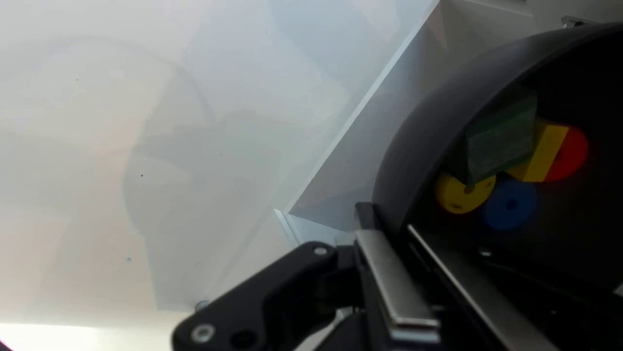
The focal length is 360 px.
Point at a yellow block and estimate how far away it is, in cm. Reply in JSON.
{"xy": [459, 198], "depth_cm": 18.3}
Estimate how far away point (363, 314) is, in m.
0.09
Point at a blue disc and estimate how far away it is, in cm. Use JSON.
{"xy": [511, 201], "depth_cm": 20.0}
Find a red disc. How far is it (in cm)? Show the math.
Location: (572, 154)
Edge pixels: (560, 179), (582, 132)
Size in the image = √((582 - 560)² + (179 - 132)²) = 52 px
Physical size ≈ 2.5 cm
Distance from the camera = focal length × physical size / size in the image = 360 × 2.5 / 52 = 17.3 cm
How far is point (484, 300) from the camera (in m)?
0.09
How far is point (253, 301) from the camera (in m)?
0.10
